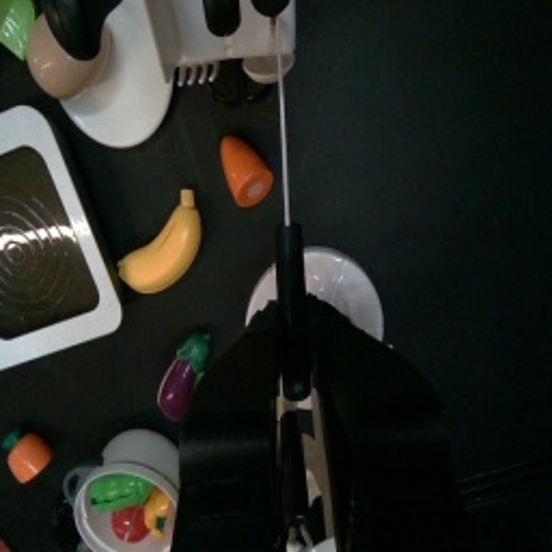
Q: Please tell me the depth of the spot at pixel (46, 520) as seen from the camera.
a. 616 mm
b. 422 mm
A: b.
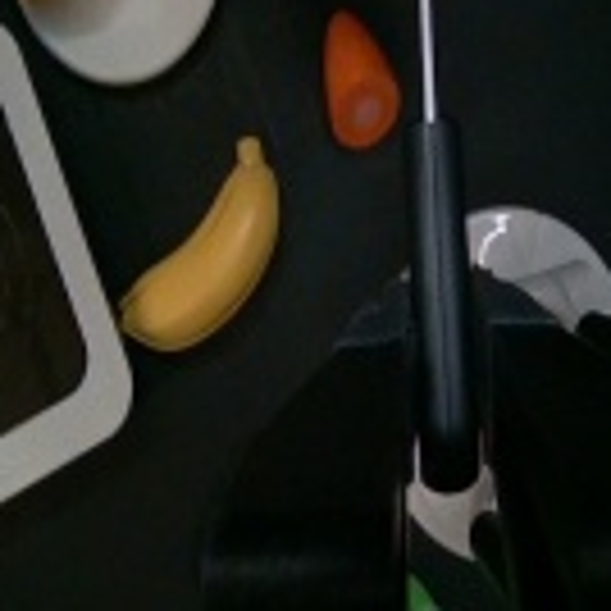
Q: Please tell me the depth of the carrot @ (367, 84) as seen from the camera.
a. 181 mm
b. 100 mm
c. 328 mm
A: c.
